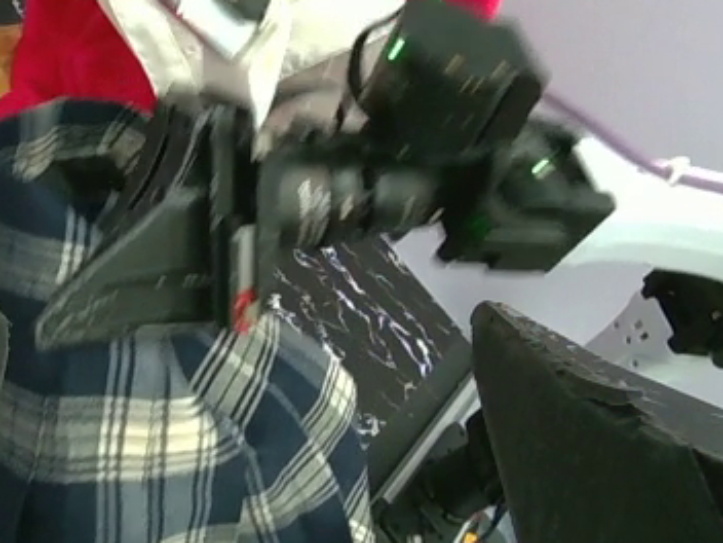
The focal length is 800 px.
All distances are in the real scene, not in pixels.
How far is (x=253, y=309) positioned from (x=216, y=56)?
10.9 centimetres

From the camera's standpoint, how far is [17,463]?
13.51 inches

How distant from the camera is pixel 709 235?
48.7cm

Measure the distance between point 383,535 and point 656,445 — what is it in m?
0.714

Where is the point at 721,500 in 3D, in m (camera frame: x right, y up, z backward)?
(0.033, -0.021, -0.080)

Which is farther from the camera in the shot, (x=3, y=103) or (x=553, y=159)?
(x=3, y=103)

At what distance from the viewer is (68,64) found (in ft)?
2.430

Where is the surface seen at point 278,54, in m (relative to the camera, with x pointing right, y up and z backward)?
(-0.035, 0.091, -0.330)

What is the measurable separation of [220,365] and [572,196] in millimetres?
195

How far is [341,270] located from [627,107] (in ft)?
1.215

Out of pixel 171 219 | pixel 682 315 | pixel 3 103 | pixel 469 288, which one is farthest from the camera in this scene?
pixel 469 288

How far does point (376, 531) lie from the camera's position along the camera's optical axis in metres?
0.766

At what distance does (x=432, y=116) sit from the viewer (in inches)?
13.72

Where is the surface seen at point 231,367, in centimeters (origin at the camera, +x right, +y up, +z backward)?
(-6.5, -4.7, -39.2)

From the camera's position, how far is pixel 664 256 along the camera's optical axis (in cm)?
48.6

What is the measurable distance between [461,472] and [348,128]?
509 millimetres

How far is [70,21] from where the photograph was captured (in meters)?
0.737

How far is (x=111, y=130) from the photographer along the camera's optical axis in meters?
0.371

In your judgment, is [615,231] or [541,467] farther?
[615,231]

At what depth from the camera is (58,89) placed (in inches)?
29.48

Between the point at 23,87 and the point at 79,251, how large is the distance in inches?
19.30

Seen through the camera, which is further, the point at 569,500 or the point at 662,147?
the point at 662,147

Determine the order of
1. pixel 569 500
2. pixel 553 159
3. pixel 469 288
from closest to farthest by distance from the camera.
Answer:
1. pixel 569 500
2. pixel 553 159
3. pixel 469 288
